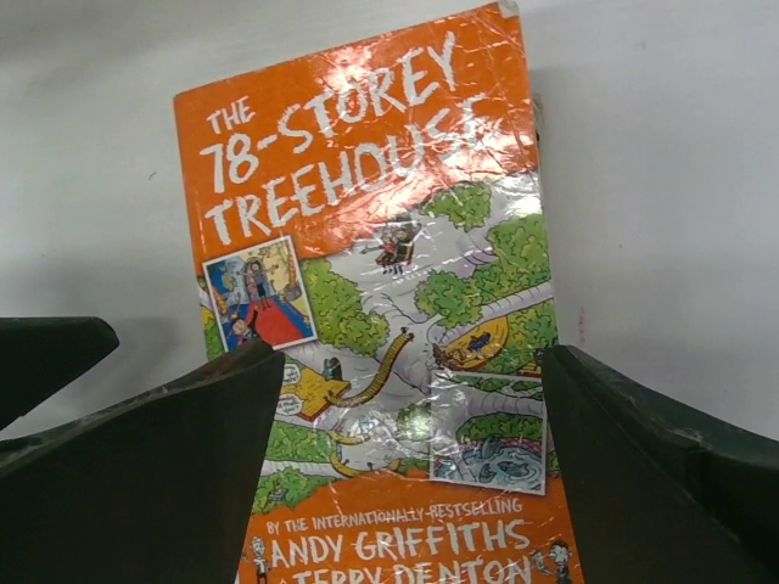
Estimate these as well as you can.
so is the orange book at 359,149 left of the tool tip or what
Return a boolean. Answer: True
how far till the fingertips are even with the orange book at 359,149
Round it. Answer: ~0.07 metres.
